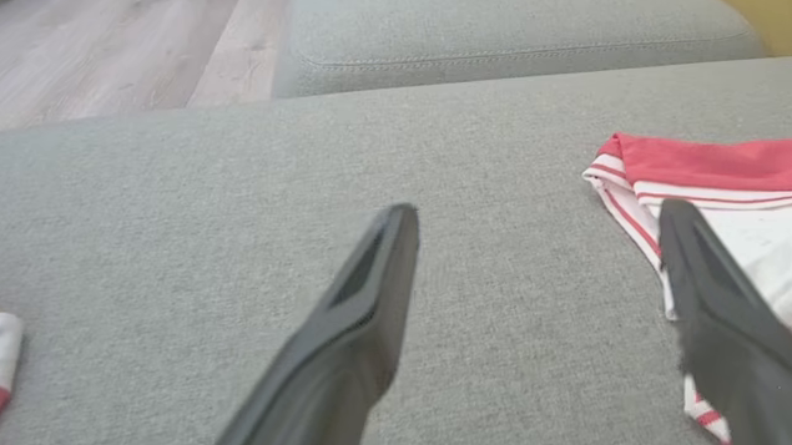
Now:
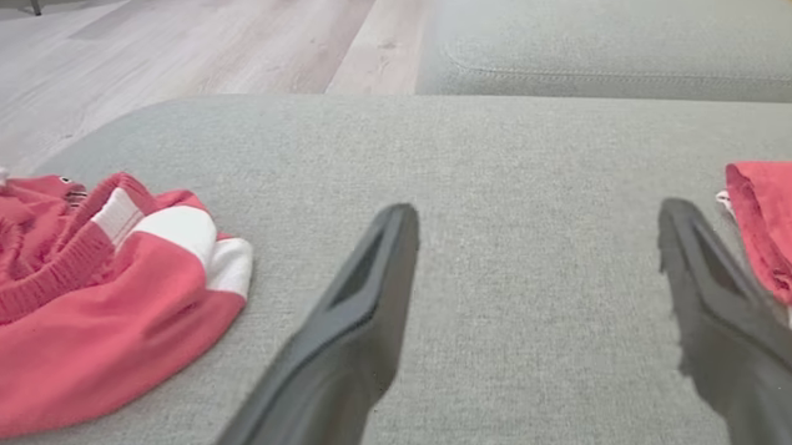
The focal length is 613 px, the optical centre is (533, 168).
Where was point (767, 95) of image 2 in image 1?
[643, 59]
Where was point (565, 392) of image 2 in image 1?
[412, 442]
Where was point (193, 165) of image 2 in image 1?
out of view
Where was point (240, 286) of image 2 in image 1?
out of view
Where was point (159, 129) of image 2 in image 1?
out of view
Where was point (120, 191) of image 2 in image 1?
out of view
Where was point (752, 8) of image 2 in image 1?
out of view
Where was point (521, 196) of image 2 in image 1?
[365, 207]
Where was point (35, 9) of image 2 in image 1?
out of view
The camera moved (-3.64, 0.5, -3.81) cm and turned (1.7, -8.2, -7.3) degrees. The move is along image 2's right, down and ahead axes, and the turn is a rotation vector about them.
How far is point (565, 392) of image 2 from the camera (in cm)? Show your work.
Same point in image 1: (412, 442)
Lens distortion: small
Corrected for the turn = (412, 442) rotated by (-1.7, 8.2, 7.3) degrees = (466, 446)
Shift in x = 466 - 565 = -99 px
Pixels from centre = 466 - 533 = -67 px
Depth = (focal length * move right - pixels from centre * move ahead) / shift = (613 * (-3.64) - (-67) * (-3.81)) / (-99) = (-2231.32 - 255.27) / (-99) = -2486.59 / (-99) = 25.1 cm
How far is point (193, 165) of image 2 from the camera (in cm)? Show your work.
Same point in image 1: out of view, so can't triangulate
Estimated depth ~ 38.6 cm
